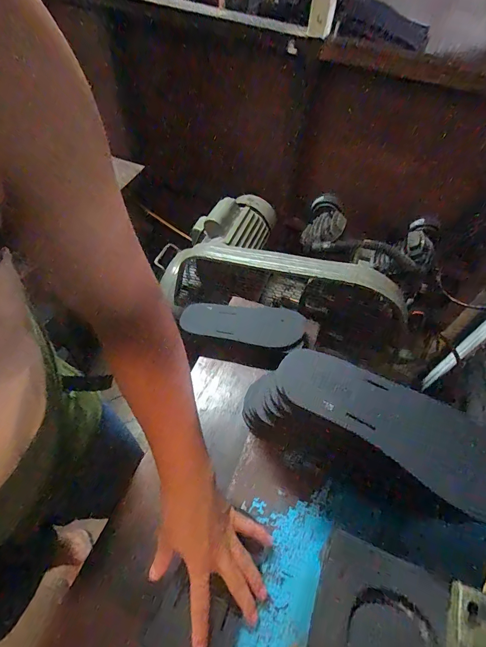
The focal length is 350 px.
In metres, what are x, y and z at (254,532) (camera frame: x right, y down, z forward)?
(0.014, 0.272, 0.458)

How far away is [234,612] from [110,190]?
48.0 cm

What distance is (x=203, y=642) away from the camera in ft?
1.289

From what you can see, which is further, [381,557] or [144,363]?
[381,557]

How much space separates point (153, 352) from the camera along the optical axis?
15.49 inches

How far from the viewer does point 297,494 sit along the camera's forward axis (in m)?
0.506

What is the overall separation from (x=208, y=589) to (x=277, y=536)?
111mm

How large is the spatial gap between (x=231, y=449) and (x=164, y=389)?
0.398 m

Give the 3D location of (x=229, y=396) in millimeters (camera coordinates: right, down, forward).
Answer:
(-31, 166, 796)

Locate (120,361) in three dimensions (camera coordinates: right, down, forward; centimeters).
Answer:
(-13.8, 4.3, 40.0)

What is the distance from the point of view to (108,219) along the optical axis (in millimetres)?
304

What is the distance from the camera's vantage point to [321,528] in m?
0.478

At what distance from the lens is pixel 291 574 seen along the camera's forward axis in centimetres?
45.4

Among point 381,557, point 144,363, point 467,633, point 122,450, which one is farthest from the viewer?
point 122,450

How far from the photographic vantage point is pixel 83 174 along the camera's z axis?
28.1 centimetres

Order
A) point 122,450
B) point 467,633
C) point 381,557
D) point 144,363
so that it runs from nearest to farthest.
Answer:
point 467,633 → point 144,363 → point 381,557 → point 122,450

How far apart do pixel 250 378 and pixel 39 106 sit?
0.642m

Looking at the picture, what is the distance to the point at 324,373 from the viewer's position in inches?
18.86

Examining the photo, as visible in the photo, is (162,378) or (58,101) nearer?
(58,101)

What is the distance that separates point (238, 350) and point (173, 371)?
41.5 centimetres

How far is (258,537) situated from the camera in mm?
458

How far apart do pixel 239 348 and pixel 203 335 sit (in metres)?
0.091
